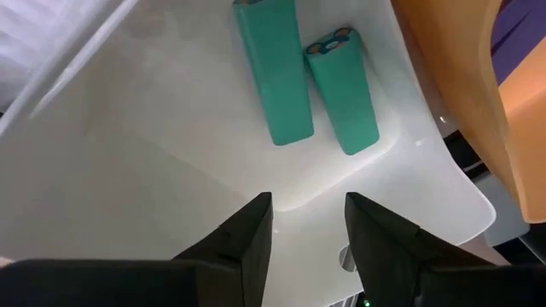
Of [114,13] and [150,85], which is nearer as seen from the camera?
[114,13]

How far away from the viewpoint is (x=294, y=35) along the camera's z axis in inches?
5.02

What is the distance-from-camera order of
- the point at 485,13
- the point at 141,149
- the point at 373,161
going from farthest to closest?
the point at 373,161, the point at 141,149, the point at 485,13

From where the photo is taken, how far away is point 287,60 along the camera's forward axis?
134 mm

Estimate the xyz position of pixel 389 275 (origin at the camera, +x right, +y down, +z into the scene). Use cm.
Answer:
(2.9, 3.0, 6.9)

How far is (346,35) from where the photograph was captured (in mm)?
136

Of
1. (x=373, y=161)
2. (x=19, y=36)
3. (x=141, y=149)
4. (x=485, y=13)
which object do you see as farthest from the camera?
(x=373, y=161)

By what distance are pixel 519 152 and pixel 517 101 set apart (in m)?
0.04

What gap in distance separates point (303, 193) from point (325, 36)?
0.12 meters

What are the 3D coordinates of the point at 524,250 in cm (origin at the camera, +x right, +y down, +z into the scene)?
(55.1, 20.8, 60.6)

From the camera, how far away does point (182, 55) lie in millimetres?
132

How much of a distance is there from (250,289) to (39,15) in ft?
0.43

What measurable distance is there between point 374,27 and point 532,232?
0.68 meters

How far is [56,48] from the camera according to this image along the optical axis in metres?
0.12

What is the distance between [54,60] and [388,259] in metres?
0.15

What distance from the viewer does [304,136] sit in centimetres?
16.4

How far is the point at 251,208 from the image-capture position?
0.09 metres

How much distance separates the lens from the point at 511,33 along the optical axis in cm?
13.8

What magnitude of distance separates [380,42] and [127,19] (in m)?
0.12

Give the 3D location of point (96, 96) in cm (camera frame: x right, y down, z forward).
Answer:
(-9.1, -3.0, 13.9)

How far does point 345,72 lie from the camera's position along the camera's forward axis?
14.3 centimetres

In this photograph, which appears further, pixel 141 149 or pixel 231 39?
pixel 141 149

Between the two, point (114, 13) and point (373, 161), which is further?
point (373, 161)
